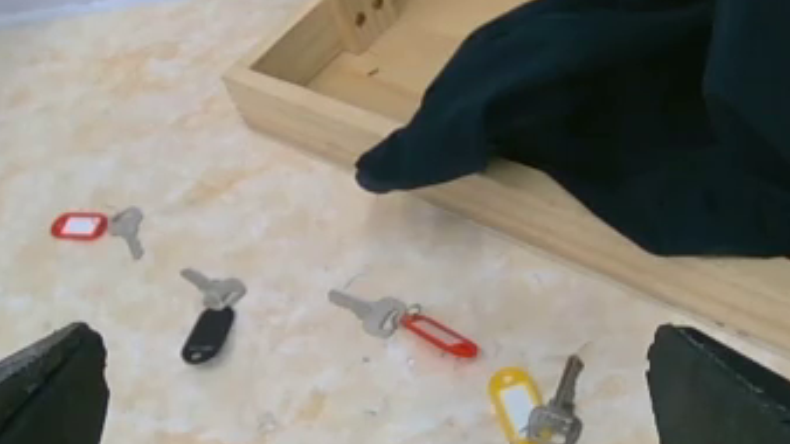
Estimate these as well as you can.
the small key located at (377, 314) distance (gripper tips): 369 millimetres
fingertips to the yellow-tagged key located at (513, 389) along approach axis: 149 millimetres
